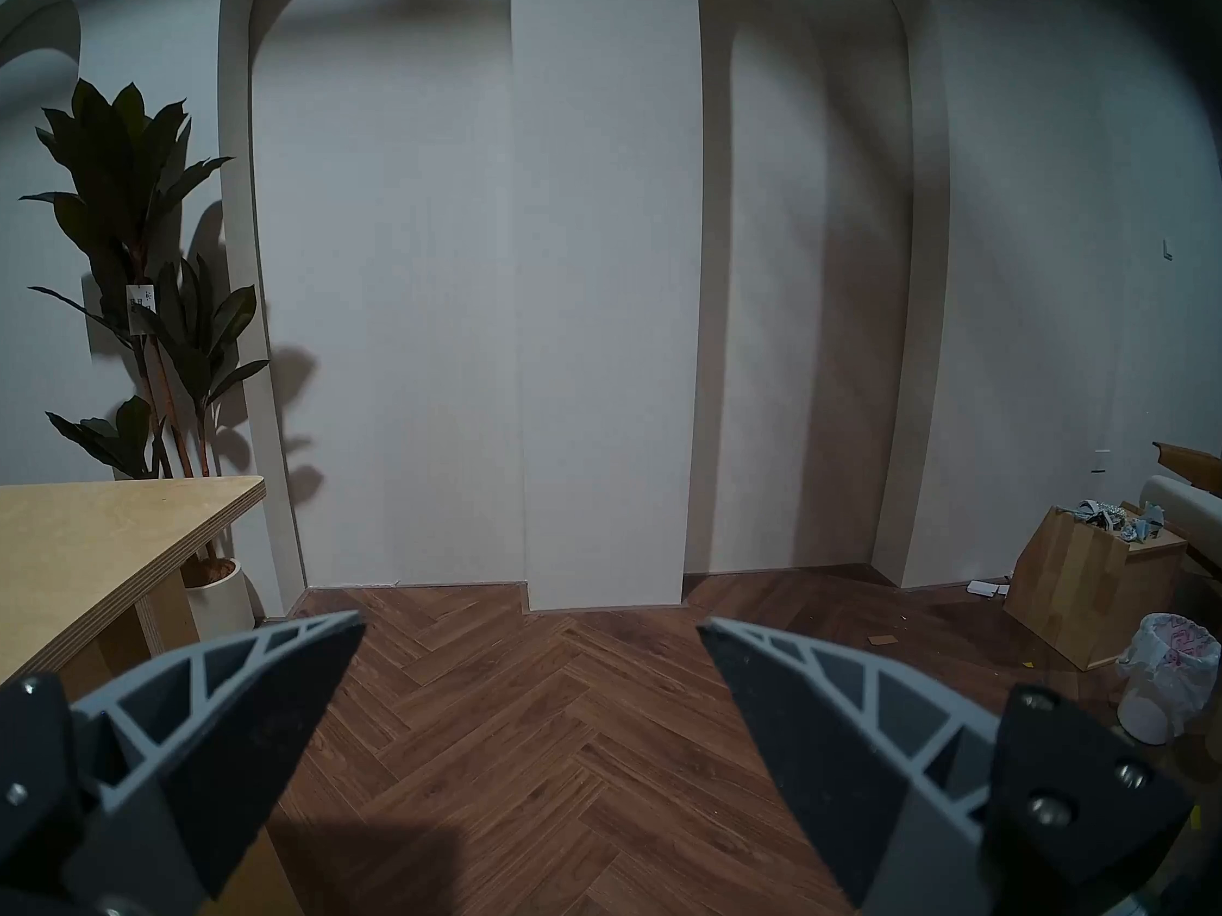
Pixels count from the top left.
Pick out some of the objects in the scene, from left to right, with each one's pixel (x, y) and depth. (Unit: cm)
1. potted plant: [117, 156]; 102.7 cm
2. white plant pot: [223, 607]; 145.4 cm

